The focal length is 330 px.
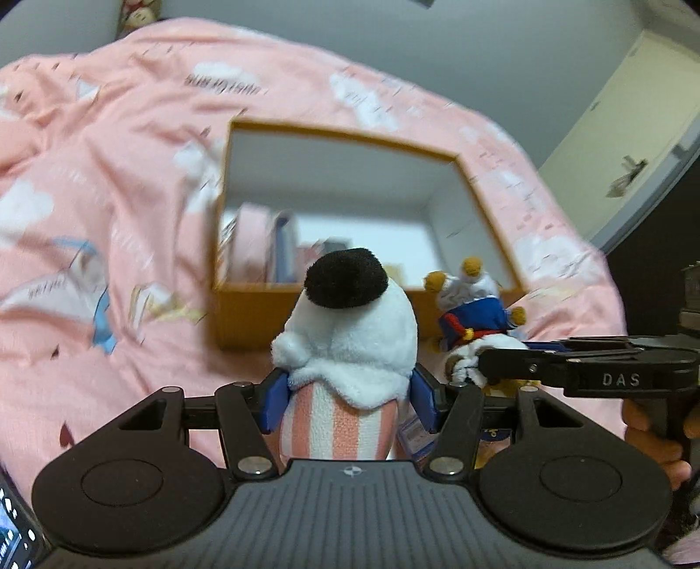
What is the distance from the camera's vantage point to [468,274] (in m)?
0.228

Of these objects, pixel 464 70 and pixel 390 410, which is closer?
pixel 390 410

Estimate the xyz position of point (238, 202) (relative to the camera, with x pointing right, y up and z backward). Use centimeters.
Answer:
(-14.4, 11.5, -38.9)

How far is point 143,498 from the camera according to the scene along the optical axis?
44 mm

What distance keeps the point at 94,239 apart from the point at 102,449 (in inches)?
8.82

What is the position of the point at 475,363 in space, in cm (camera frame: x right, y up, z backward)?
(8.3, -4.6, -20.3)

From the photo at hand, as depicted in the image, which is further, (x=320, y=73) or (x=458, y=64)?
(x=458, y=64)

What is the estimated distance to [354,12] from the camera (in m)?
1.439

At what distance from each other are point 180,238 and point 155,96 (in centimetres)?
30.3

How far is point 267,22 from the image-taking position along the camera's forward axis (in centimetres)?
144.6

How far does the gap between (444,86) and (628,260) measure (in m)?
1.688

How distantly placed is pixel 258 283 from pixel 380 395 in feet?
0.470

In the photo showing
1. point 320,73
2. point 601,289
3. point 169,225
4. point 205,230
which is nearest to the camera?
point 169,225

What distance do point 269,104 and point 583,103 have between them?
2.590 metres

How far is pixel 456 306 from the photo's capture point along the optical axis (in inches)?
9.40

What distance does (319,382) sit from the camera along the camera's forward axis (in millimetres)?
123

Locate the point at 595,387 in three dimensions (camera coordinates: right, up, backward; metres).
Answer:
(0.129, -0.050, -0.131)

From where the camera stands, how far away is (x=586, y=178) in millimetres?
1816

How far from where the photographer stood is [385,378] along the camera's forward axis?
0.402 ft

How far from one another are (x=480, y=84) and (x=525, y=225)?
1893mm

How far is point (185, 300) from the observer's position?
0.297 meters

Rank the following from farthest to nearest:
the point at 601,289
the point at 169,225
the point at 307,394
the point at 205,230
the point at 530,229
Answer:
1. the point at 530,229
2. the point at 601,289
3. the point at 205,230
4. the point at 169,225
5. the point at 307,394

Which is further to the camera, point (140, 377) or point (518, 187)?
point (518, 187)
